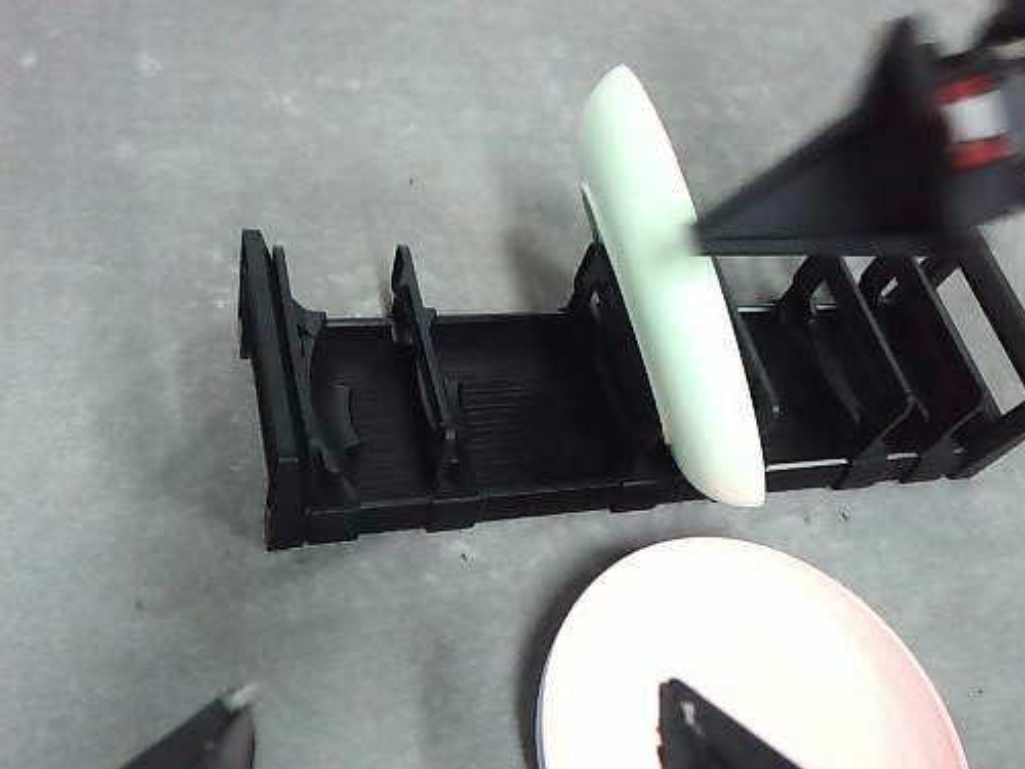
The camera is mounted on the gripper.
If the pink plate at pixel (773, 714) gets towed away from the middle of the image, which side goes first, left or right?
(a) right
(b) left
(a) right

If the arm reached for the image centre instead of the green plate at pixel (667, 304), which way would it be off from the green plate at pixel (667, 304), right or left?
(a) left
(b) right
(a) left

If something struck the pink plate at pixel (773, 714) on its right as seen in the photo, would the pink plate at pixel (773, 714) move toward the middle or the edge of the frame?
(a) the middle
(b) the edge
(a) the middle

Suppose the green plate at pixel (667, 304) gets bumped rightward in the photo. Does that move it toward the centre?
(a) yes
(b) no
(b) no

